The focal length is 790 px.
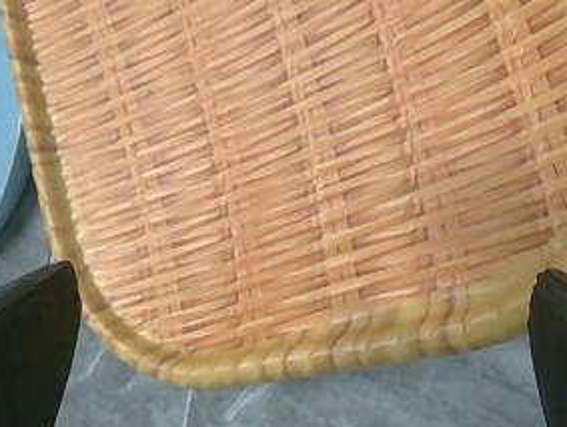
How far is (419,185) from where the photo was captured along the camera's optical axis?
195 mm

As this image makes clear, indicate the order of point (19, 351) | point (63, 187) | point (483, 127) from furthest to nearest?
1. point (63, 187)
2. point (483, 127)
3. point (19, 351)

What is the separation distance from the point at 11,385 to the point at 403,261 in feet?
0.343

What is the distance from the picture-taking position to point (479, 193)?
7.25 inches

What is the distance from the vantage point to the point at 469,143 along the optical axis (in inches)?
7.33

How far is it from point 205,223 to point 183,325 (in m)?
0.032

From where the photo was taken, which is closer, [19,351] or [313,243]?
[19,351]

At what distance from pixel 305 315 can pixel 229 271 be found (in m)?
0.030

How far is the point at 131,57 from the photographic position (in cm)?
25.1

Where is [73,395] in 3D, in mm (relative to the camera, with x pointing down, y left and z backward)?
(69, 80, -307)

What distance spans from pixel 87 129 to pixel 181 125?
0.038 m

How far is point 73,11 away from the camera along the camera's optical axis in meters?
0.262

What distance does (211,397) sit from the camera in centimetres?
26.5

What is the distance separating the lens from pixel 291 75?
0.219m

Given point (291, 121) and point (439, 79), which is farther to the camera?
point (291, 121)

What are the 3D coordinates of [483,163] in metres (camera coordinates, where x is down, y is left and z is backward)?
(-0.012, -0.047, -0.184)

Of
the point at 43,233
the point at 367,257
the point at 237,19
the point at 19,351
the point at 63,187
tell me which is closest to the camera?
the point at 19,351

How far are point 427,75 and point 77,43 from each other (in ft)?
0.412

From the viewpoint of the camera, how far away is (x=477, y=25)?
0.183 m

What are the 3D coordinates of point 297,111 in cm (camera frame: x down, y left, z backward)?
(-2.8, -0.4, -21.8)

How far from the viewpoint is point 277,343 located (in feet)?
0.711

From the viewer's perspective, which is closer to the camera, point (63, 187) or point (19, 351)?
point (19, 351)

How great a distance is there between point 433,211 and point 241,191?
6.2cm
